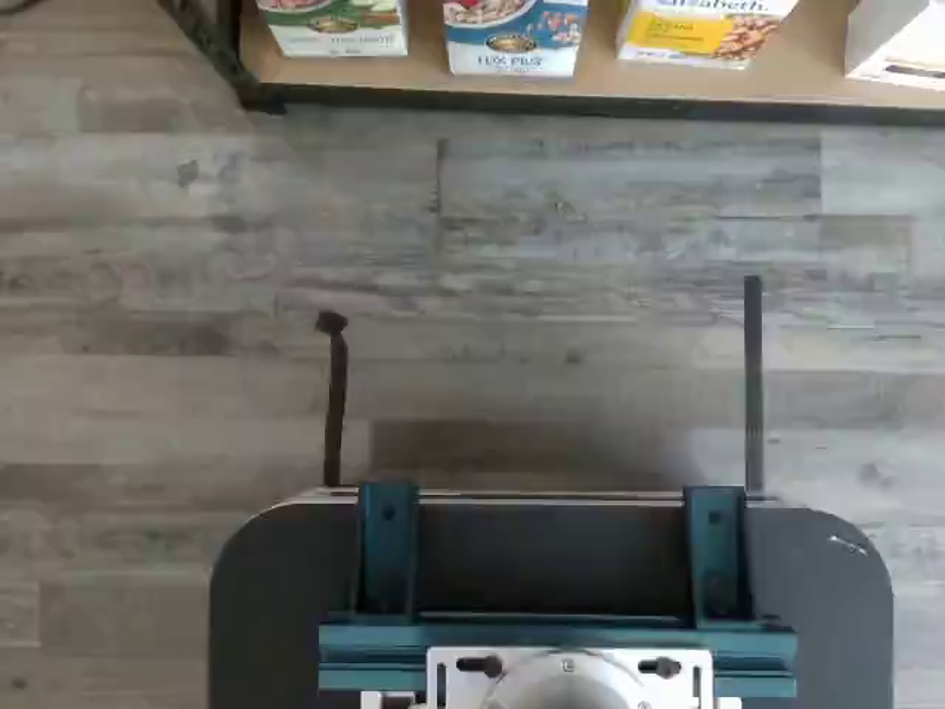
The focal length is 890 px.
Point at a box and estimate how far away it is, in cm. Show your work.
Pixel: (514, 37)
Endpoints: (446, 39), (582, 39)
Apparent span = 582 - 446 = 136 px
Physical span ≈ 12.5 cm
Depth = focal length * physical span / apparent span = 890 * 12.5 / 136 = 81.8 cm
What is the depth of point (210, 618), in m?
0.66
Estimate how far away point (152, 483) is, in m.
0.99
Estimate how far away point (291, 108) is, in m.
1.00
